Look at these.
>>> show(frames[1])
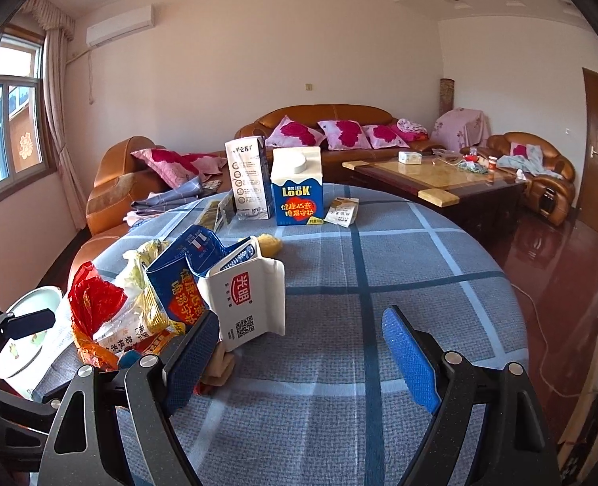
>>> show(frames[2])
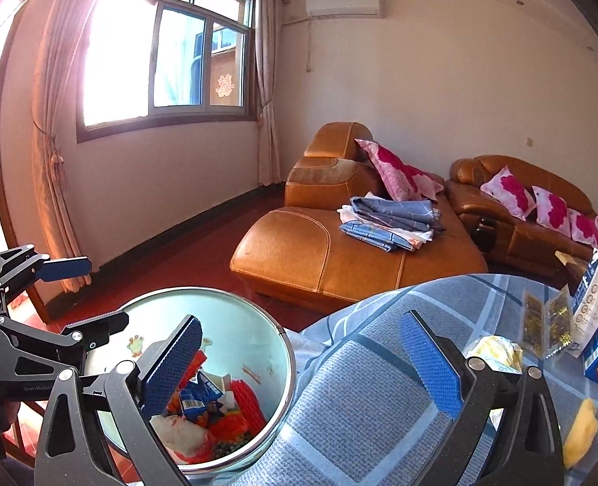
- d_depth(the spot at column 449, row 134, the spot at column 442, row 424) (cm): 183
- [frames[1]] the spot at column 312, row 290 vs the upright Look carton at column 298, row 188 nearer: spot at column 312, row 290
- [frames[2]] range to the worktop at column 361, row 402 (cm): 15
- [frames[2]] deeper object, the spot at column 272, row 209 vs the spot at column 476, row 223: spot at column 272, row 209
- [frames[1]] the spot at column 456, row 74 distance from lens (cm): 274
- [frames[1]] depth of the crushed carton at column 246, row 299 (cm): 16
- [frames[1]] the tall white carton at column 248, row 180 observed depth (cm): 36
